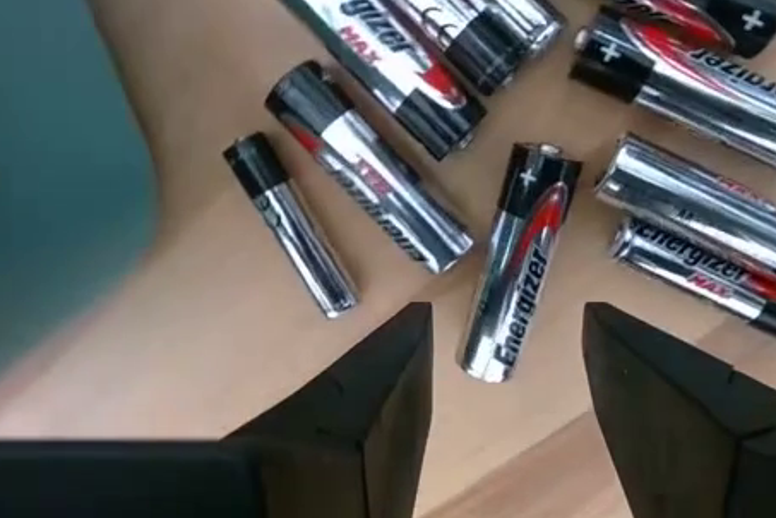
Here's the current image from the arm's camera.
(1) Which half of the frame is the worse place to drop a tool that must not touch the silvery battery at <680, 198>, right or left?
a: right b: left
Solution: a
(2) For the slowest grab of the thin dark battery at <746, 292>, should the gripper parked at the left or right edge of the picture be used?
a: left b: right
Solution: a
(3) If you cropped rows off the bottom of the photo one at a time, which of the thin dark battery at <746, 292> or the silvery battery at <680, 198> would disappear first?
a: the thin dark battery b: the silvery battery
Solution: a
